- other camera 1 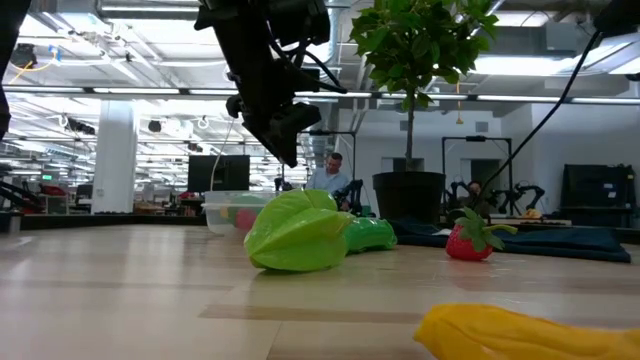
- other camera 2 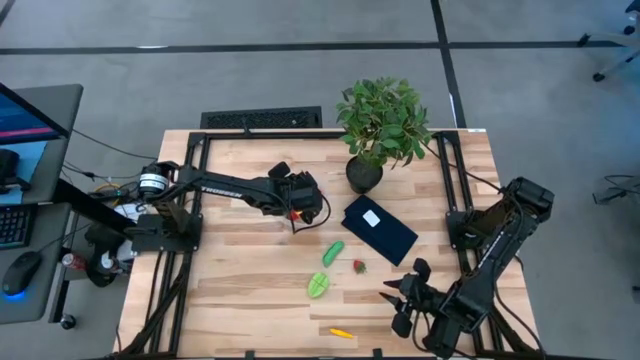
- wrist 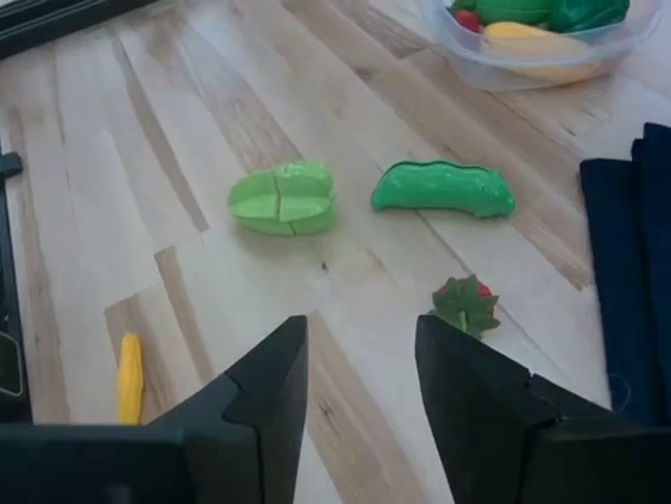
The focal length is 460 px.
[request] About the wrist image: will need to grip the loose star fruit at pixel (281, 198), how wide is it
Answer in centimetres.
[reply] around 4.5 cm
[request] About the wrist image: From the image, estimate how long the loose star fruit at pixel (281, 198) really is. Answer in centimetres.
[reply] around 7.2 cm
